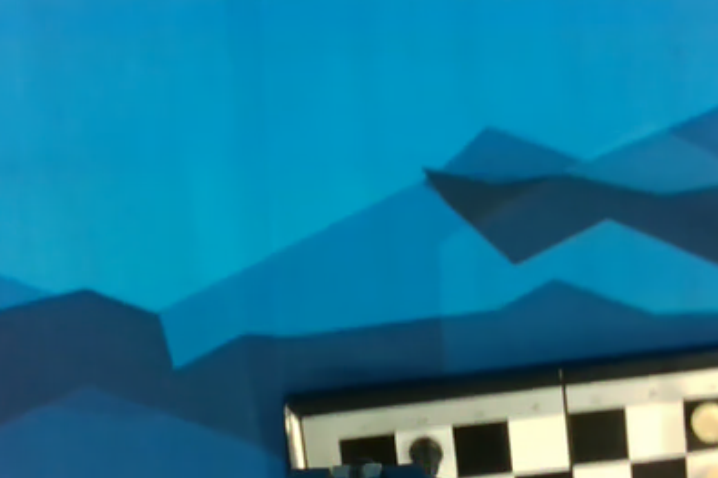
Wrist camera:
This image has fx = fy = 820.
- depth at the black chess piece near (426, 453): 0.326 m
